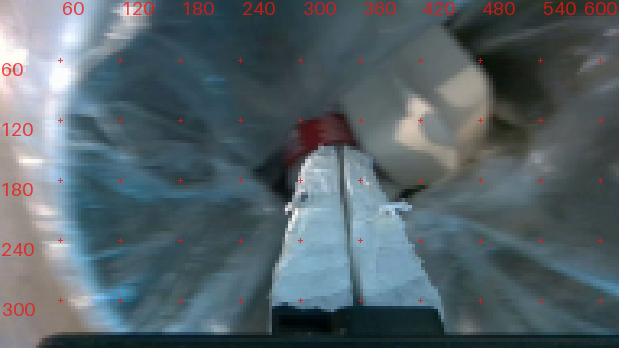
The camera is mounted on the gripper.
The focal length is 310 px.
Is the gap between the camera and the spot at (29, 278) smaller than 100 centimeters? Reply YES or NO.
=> YES.
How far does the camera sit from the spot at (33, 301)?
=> Approximately 57.3 centimeters.
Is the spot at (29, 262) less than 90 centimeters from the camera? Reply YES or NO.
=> YES.
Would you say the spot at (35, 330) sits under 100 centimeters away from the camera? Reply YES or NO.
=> YES.
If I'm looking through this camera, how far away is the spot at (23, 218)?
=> Approximately 51.0 centimeters.
